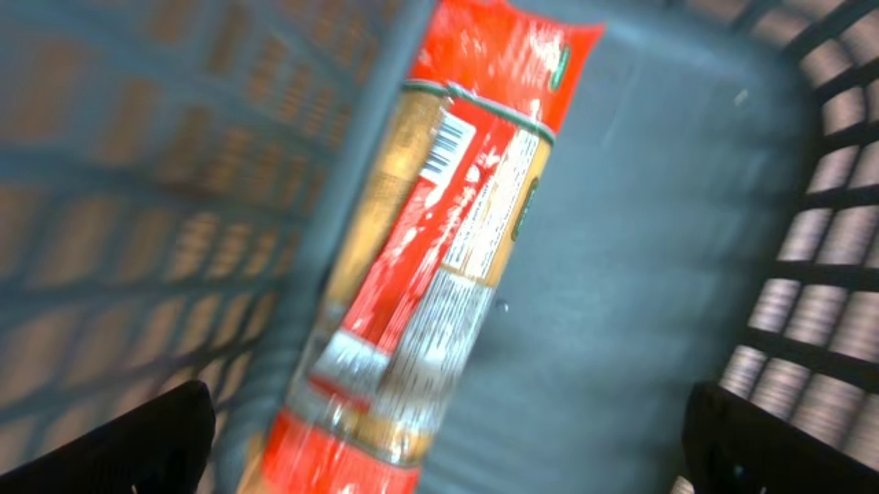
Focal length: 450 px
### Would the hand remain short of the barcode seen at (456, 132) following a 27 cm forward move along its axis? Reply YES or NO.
NO

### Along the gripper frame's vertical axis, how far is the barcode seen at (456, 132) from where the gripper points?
2.8 cm up

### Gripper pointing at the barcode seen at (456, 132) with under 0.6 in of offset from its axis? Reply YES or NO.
NO

